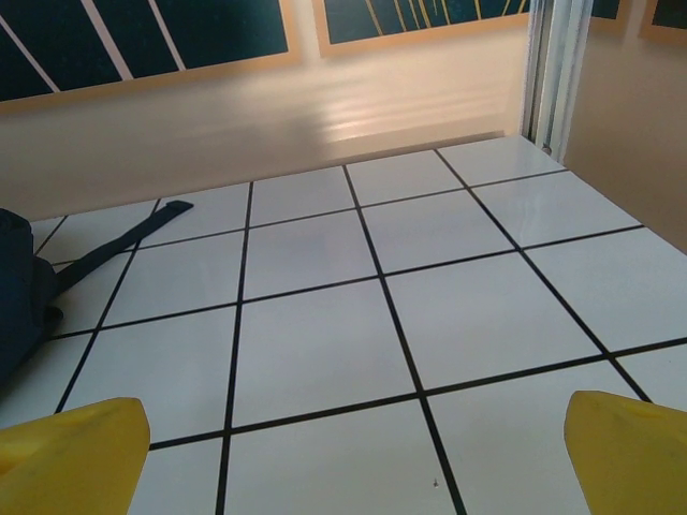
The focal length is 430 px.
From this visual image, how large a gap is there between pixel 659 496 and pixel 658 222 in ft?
1.185

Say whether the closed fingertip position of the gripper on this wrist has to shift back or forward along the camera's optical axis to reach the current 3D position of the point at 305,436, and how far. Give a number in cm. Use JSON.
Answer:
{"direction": "forward", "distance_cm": 11.1}

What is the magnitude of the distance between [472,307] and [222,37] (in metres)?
0.352

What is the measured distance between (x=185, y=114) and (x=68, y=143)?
5.10 inches

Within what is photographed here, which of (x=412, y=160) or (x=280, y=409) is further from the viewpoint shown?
(x=412, y=160)

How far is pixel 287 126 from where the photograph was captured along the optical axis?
18.23 inches

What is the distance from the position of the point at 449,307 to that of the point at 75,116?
0.422 m

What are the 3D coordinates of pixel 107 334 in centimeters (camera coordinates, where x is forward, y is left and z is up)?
(28.5, 15.9, -4.9)

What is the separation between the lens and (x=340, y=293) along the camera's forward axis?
0.287 metres

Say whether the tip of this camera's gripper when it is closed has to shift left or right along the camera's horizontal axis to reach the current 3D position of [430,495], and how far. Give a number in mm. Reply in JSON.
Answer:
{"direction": "right", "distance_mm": 34}

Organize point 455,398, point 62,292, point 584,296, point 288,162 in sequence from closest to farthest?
point 455,398 < point 584,296 < point 62,292 < point 288,162

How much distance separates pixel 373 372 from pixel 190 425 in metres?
0.099

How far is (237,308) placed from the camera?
28.9 cm

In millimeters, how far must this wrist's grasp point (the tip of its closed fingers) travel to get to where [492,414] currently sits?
134

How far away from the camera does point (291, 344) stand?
0.255 m

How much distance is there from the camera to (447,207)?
1.175 feet

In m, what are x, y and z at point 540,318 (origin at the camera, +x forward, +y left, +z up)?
(0.246, -0.115, -0.033)

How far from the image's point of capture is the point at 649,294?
0.817 ft

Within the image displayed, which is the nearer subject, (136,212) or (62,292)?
(62,292)

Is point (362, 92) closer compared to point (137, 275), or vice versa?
point (137, 275)

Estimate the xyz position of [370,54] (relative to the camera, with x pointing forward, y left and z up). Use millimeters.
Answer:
(437, -29, 215)

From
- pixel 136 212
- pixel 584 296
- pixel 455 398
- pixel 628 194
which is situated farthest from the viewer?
pixel 136 212

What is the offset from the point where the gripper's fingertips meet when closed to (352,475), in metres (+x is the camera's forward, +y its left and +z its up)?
(0.093, -0.002, -0.060)

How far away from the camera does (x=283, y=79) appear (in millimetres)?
439

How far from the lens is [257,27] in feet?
1.350

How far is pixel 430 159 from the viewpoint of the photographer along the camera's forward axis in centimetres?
43.9

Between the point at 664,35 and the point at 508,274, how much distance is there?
239mm
